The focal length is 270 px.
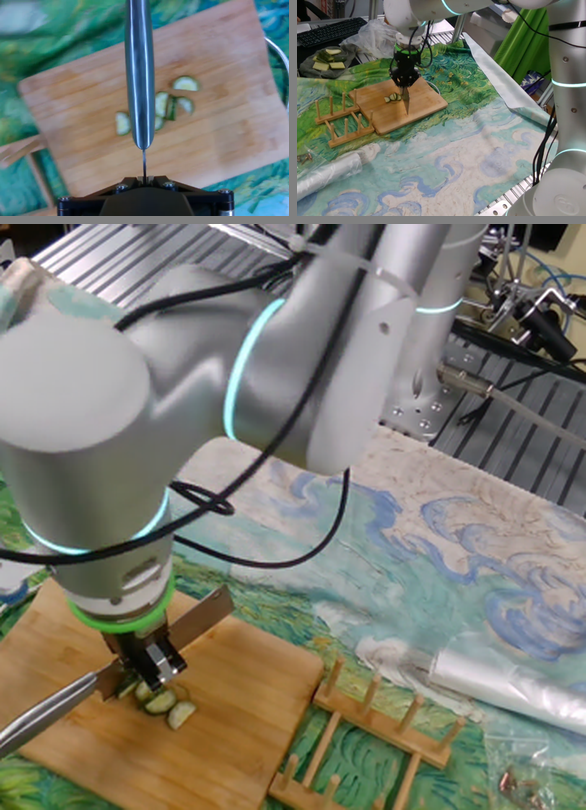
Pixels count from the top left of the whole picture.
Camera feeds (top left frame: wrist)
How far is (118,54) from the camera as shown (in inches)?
14.54

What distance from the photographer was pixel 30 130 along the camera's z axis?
15.68 inches

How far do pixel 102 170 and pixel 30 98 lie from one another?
0.142m

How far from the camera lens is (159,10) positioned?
37.4cm

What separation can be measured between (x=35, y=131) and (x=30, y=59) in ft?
0.344

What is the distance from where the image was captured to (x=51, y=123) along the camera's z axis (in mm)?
383

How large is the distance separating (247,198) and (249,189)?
14 mm

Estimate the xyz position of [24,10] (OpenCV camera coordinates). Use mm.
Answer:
(-160, -131, 369)

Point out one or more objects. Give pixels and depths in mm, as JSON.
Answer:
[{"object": "slices", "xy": [160, 108], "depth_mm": 373}, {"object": "knife", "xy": [140, 71], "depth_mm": 152}]

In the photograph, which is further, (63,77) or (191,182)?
(191,182)

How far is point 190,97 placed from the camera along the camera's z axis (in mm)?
382

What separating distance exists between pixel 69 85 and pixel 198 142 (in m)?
0.200

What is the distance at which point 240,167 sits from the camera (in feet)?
1.318

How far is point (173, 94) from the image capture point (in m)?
0.380

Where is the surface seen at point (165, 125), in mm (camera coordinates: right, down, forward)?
(31, 25, 388)

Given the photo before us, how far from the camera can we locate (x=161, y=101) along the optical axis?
372mm

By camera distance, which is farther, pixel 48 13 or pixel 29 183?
pixel 29 183

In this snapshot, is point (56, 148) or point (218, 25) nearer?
point (218, 25)
